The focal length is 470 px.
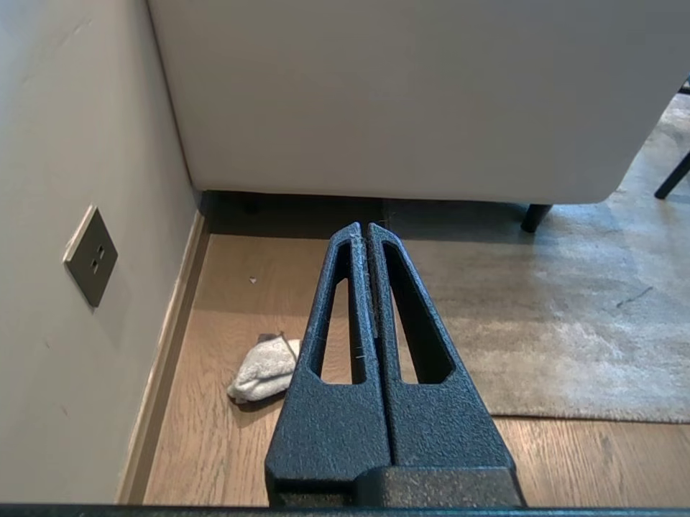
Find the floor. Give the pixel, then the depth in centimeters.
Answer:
(308, 272), 99.5 centimeters

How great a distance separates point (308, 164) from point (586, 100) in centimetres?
48.3

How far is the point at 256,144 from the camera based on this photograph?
846 mm

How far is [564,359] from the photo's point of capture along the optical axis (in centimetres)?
89.1

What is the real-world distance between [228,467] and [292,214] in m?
0.579

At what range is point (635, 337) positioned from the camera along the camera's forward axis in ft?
3.067

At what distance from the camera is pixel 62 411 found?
1.550ft

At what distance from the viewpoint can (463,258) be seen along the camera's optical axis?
104.0 cm

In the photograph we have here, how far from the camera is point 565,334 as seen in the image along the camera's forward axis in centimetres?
92.8

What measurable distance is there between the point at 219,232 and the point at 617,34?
81.4 cm

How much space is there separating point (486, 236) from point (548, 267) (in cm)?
14.8

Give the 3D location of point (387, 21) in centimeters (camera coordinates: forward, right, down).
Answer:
(68.9, 6.1, -34.4)

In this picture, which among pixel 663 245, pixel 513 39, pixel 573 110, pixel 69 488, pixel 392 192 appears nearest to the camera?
pixel 69 488

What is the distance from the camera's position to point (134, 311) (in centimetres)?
66.0

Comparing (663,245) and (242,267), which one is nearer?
(242,267)

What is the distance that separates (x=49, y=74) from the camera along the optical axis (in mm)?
425

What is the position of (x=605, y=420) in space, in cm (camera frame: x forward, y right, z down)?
(82.4, 45.1, 28.2)

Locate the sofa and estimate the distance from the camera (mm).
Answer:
(402, 92), 775 mm

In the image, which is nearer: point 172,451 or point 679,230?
point 172,451
